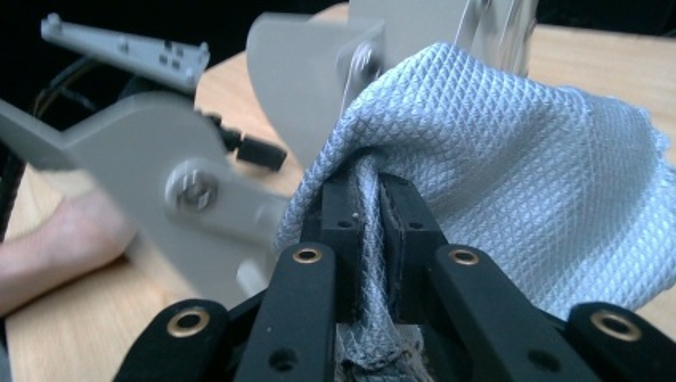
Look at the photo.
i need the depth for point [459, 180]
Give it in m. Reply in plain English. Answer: Point [459, 180] is at a depth of 0.101 m.
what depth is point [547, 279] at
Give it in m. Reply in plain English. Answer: Point [547, 279] appears at a camera distance of 0.116 m.
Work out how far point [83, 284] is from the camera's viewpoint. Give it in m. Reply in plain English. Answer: Relative to the camera, point [83, 284] sits at a depth of 0.265 m.
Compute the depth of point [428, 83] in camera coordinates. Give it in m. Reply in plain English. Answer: Seen from the camera, point [428, 83] lies at a depth of 0.096 m.
